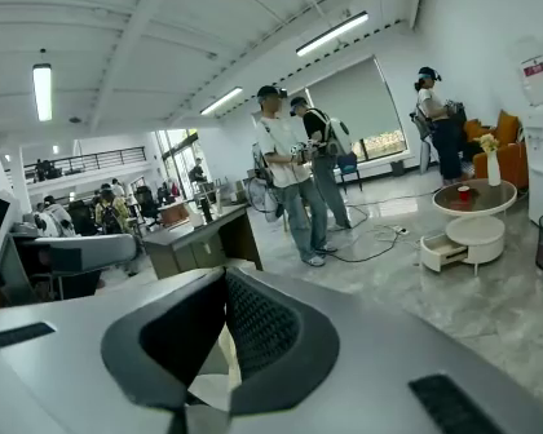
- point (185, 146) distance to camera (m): 4.12
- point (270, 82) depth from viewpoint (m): 3.83
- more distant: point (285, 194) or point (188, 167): point (188, 167)
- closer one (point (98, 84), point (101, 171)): point (98, 84)
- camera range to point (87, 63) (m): 1.17
